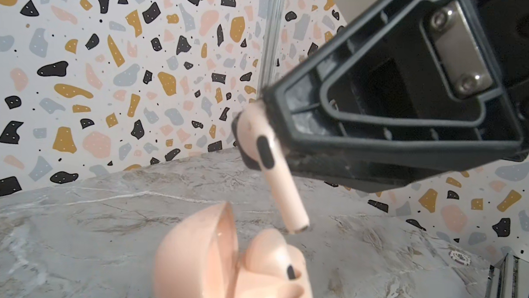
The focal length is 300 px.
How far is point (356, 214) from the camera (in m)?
0.689
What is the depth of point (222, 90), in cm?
86.0
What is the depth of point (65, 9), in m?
0.524
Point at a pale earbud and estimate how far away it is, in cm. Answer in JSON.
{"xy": [256, 135], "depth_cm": 7.2}
